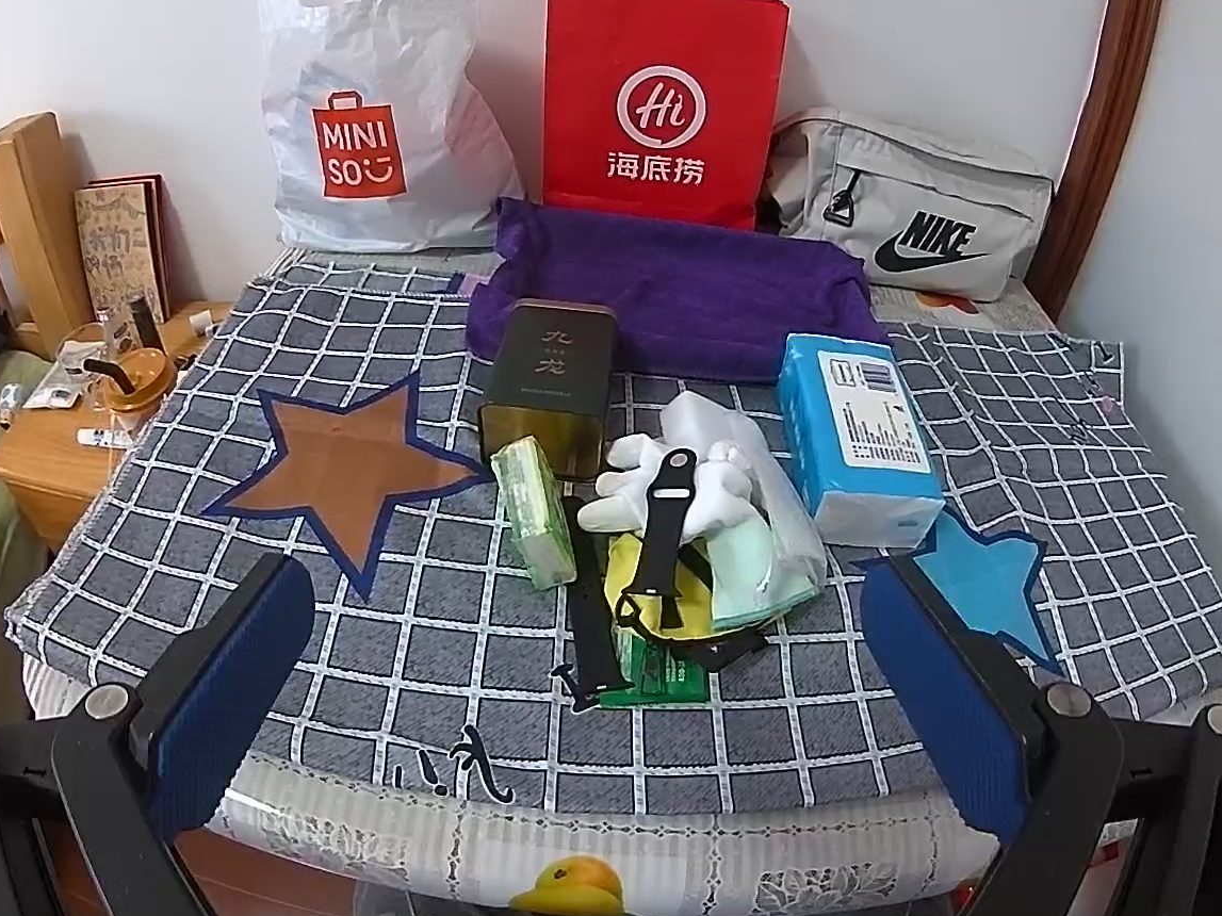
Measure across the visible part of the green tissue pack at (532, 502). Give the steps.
Real size ≈ 8.8 cm
Edges: (516, 440), (554, 587)
Size in pixels = √((554 − 516)² + (587 − 440)²) = 152 px
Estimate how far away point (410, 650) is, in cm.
32.6
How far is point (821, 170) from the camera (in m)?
0.644
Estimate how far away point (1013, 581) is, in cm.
36.8
